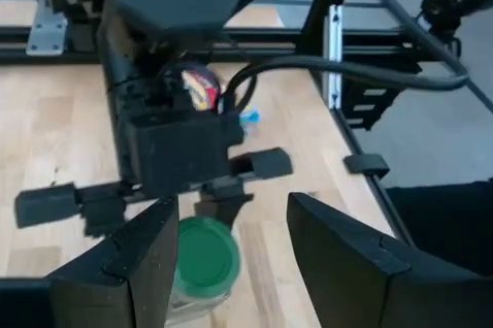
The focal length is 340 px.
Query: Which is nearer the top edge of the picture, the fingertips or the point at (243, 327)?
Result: the fingertips
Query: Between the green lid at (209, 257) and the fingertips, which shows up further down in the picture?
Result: the green lid at (209, 257)
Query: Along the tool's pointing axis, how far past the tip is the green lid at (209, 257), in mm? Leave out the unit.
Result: 51
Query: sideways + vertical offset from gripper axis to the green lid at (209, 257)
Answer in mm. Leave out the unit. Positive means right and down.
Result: -5, 62
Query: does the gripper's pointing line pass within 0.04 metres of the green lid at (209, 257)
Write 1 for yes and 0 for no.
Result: 0
